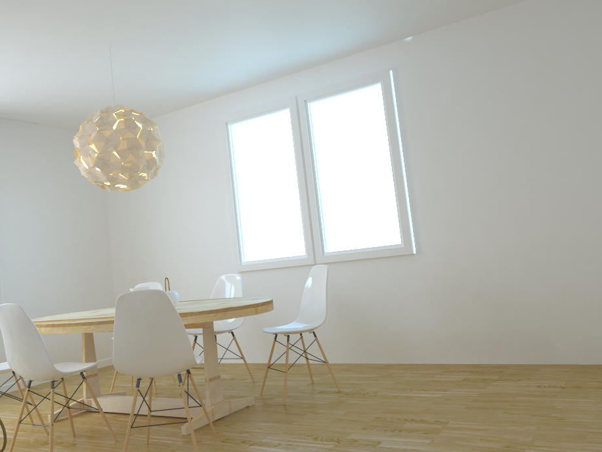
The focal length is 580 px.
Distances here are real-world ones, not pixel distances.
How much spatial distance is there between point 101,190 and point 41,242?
1.01m

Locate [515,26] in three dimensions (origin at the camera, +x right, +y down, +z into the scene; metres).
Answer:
(1.63, -1.52, 4.37)

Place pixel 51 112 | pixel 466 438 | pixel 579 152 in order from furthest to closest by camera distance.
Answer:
pixel 51 112 > pixel 579 152 > pixel 466 438

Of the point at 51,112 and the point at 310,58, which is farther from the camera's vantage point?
the point at 51,112

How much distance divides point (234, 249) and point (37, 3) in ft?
9.71

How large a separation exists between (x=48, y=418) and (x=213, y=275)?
218 centimetres

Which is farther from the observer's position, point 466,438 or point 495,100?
point 495,100

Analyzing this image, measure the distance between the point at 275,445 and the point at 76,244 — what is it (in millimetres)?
4214

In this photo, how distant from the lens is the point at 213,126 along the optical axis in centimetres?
600

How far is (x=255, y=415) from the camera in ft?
12.5

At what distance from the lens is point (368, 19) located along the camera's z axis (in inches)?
171

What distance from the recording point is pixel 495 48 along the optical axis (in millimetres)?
4452

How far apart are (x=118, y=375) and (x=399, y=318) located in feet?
9.66

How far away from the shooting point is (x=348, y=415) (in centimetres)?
356

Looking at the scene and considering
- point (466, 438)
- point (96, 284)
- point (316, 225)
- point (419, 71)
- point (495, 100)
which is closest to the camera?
point (466, 438)

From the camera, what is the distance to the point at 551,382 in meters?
3.79

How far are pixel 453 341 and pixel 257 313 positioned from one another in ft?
6.22

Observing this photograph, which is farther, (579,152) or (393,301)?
(393,301)

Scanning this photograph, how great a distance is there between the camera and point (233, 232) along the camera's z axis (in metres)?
5.81

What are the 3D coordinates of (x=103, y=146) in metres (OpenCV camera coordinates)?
(-1.34, -0.54, 3.93)

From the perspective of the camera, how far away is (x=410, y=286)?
4.87 m

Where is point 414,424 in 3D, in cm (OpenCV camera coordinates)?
(62, 108, 325)

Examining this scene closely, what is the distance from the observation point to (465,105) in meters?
4.59
